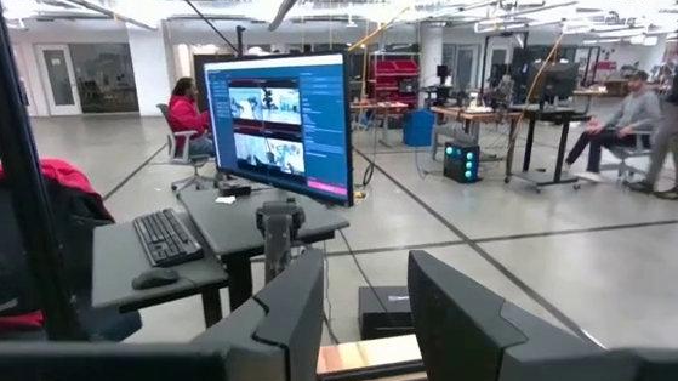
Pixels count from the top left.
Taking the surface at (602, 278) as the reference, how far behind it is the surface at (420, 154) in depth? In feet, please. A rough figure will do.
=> approximately 12 feet
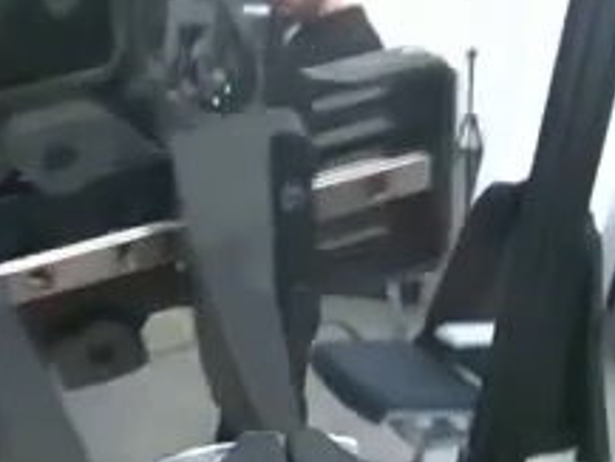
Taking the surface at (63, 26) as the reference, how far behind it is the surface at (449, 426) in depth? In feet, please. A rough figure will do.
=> approximately 8 feet
